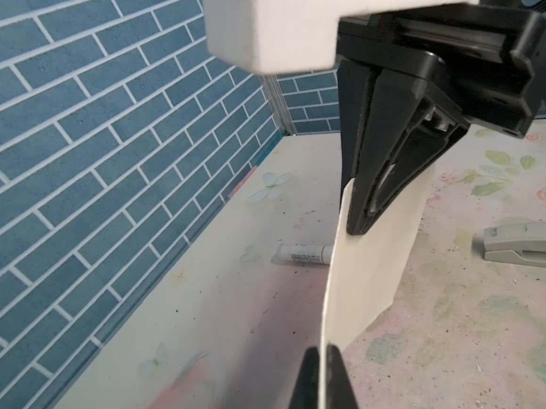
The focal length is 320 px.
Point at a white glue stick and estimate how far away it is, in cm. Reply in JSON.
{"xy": [292, 253], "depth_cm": 50.6}
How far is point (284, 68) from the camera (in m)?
0.08
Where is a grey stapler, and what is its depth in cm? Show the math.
Position in the image: (544, 243)
Edge pixels: (531, 265), (534, 222)
Span in the image = √((534 - 531)² + (265 - 222)²) = 43 px
Physical span ≈ 5.1 cm
Depth = focal length × physical span / span in the image = 320 × 5.1 / 43 = 38.0 cm
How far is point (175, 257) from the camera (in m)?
0.66
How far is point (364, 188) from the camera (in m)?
0.15
